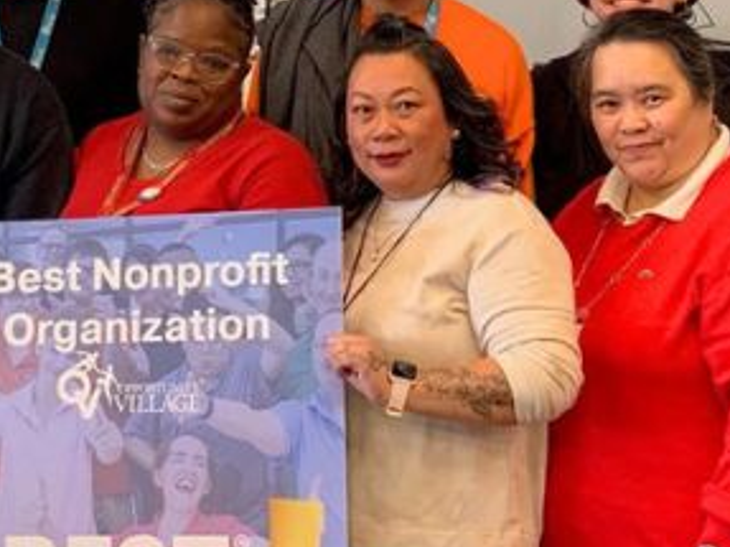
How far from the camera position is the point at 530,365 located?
2147mm

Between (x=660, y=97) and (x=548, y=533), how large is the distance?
0.64 meters

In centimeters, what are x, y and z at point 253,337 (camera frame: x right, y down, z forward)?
(-15, 9, 221)

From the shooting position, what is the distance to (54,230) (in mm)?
2279

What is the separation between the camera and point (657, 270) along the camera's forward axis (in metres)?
2.30

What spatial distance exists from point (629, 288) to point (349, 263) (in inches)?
15.6

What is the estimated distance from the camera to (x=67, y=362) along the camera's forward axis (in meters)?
2.25

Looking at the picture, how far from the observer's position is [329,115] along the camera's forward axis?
9.25 feet

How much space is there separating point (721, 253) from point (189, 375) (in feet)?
2.45

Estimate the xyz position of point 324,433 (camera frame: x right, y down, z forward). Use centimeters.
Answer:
(-6, 22, 219)

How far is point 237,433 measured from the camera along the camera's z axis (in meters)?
2.20

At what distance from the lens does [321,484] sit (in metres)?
2.18

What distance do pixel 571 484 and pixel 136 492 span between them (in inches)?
24.3

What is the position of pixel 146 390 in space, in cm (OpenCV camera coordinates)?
(-30, 16, 223)

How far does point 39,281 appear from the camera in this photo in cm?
228

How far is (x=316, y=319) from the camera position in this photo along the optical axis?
220cm

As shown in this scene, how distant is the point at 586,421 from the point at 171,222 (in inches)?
25.7

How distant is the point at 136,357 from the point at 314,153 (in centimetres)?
70
